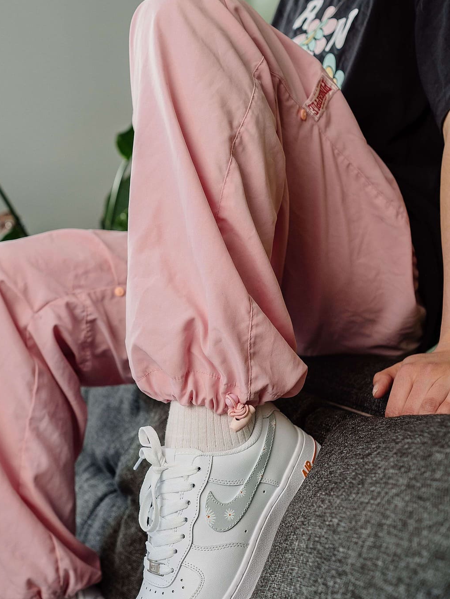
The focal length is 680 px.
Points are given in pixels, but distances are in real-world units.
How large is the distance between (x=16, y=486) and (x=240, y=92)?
48 cm

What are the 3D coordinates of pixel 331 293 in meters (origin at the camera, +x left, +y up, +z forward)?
(-0.12, 0.01, 0.78)

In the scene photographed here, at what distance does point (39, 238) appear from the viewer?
84cm

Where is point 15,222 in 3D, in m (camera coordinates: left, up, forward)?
(0.67, 0.24, 2.14)

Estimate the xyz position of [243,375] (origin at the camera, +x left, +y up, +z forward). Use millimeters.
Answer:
(-14, -61, 549)

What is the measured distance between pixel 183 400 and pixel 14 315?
31 cm

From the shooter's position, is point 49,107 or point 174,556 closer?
point 174,556

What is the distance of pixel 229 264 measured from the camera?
547 mm

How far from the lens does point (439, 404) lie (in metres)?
0.59

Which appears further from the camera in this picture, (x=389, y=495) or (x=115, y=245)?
(x=115, y=245)

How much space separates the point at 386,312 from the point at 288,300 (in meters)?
0.12

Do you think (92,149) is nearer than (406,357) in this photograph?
No

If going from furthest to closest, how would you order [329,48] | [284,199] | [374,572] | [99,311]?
[329,48] > [99,311] > [284,199] > [374,572]

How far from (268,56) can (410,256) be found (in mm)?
281

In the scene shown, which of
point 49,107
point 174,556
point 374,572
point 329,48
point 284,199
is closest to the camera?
point 374,572

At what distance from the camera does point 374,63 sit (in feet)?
3.18

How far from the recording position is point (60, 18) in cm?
257

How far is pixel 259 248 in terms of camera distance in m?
0.57

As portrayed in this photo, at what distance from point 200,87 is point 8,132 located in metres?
2.14

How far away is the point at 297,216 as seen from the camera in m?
0.73

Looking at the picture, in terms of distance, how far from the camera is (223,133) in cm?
57

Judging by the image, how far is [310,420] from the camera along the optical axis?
2.38 feet

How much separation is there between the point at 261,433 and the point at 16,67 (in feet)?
7.58
